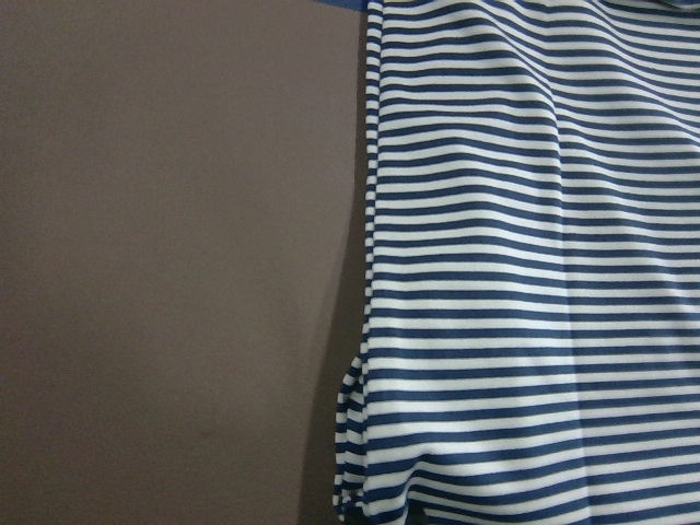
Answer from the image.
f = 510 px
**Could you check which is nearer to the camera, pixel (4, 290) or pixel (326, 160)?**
pixel (4, 290)

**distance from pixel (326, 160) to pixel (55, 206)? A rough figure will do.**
4 inches

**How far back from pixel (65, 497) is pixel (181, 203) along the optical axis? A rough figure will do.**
1 inch

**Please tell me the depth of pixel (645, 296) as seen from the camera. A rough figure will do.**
8 inches

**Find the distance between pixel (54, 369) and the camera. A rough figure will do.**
6 inches

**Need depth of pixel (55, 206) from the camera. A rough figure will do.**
7 inches

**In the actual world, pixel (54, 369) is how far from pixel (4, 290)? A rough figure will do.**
1 inch

